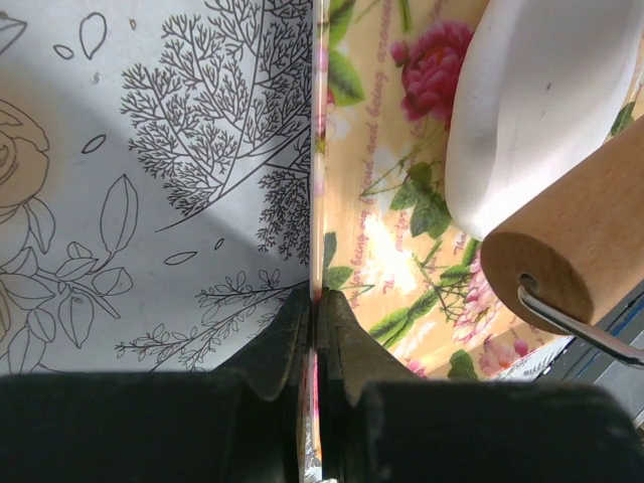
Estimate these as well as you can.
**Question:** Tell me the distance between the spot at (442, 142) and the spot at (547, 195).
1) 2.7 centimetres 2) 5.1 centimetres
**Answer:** 2

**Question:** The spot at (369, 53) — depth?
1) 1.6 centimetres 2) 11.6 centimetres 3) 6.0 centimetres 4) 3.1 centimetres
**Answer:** 2

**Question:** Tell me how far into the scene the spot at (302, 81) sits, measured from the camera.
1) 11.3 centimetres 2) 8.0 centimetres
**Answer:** 1

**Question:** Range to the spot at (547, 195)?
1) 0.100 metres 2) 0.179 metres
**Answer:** 1

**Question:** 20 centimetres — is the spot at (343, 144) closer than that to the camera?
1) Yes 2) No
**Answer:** 1

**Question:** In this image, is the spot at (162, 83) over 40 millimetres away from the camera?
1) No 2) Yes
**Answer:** 2

